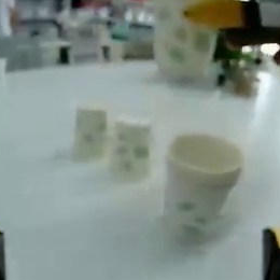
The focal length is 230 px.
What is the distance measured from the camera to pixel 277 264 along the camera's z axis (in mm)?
72

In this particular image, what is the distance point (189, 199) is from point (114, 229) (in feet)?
0.31

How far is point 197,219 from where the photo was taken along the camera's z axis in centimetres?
20.4

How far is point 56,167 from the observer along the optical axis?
33.1 centimetres

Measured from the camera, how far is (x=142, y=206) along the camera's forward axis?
0.28 m

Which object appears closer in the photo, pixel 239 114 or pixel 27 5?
pixel 239 114

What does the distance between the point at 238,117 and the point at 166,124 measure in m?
0.24

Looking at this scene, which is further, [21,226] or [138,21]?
[138,21]

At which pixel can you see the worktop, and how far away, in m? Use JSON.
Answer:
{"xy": [8, 183], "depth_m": 0.279}

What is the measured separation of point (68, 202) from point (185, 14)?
242mm

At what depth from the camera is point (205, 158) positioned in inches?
9.04

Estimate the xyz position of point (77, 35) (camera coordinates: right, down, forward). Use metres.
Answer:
(-0.866, -1.454, 2.894)

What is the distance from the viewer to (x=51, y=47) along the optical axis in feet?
8.66

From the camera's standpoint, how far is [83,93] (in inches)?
27.30

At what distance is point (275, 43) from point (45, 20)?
17.702ft

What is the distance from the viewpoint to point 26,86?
0.74 meters

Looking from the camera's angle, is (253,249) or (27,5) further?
(27,5)

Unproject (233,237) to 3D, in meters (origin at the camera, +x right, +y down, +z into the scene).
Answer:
(0.110, 0.113, 0.236)
